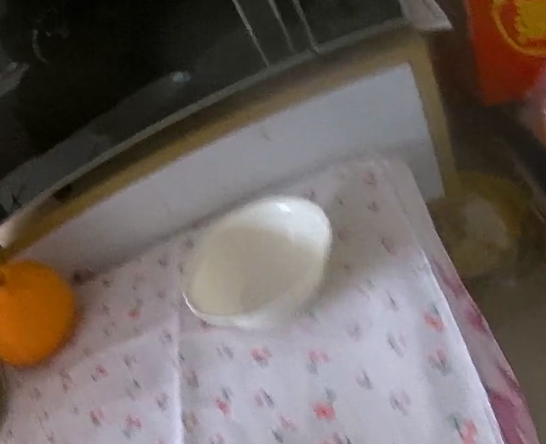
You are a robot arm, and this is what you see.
Prompt: Say the depth of the spot at x=246, y=235. Round it. Answer in a sentence.
Response: The camera is 40 cm from the spot at x=246, y=235.

Prompt: Now find how far the spot at x=142, y=271 is from the spot at x=174, y=13. Round it. Tell me briefly.
Response: Around 24 cm, point to point.

Prompt: Depth check: is the spot at x=213, y=112 in front of the spot at x=105, y=50 from the camera's point of view? (Y/N)
Response: N

Prompt: Tell me which of the spot at x=433, y=242 and the spot at x=361, y=119 is more distant from the lens. Tell me briefly.
Response: Probably the spot at x=361, y=119.

Prompt: What distance is the spot at x=174, y=13 from the camera at? Round it. Tell me briefly.
Response: 36 cm or so.

Prompt: camera to the spot at x=142, y=271 distance pls
Round it. Answer in a sentence.
Response: The depth is 48 cm.

Prompt: What's the 3D distance the spot at x=361, y=119 to the spot at x=246, y=235? Round it. Tell me briefly.
Response: About 16 cm apart.

Prompt: What's the as-the-crow-flies distance from the spot at x=105, y=50 to the spot at x=213, y=112? Round it. Answer in a sentence.
Response: I'd say 13 cm.

